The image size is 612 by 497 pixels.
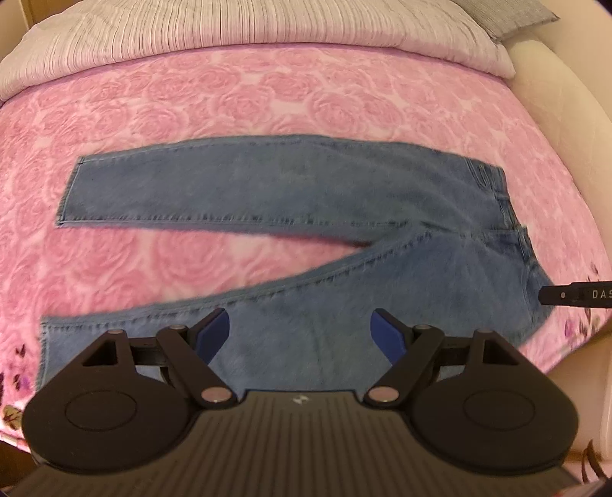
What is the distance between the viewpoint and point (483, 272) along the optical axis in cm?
40.6

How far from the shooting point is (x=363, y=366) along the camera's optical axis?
33.8cm

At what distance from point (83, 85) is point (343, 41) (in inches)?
29.31

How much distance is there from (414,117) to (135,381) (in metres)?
0.70

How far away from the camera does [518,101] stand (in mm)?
750

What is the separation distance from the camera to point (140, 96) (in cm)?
51.0

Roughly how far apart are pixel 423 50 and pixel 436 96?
22.9 cm

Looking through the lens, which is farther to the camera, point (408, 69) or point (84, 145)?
point (408, 69)

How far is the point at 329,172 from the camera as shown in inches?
18.44

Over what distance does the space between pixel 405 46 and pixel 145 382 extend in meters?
0.98

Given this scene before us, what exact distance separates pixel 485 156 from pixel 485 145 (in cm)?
5.0

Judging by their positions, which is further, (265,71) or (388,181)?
(265,71)

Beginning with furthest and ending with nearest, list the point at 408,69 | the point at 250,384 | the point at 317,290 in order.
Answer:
1. the point at 408,69
2. the point at 317,290
3. the point at 250,384

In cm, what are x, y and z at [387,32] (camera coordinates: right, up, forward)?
(25.6, 63.1, 64.2)

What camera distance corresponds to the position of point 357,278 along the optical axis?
1.259ft

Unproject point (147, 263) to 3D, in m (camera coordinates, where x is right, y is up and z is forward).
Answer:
(-0.220, -0.024, 0.370)

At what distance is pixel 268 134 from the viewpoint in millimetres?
504

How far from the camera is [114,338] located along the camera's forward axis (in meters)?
0.08

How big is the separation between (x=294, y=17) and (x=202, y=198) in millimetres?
580

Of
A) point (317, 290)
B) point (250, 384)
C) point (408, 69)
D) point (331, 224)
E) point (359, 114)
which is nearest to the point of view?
point (250, 384)

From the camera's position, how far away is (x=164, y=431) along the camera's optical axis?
46 mm

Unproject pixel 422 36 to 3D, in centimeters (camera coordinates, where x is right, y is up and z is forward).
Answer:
(37.9, 65.6, 65.7)

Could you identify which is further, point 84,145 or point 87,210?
point 84,145
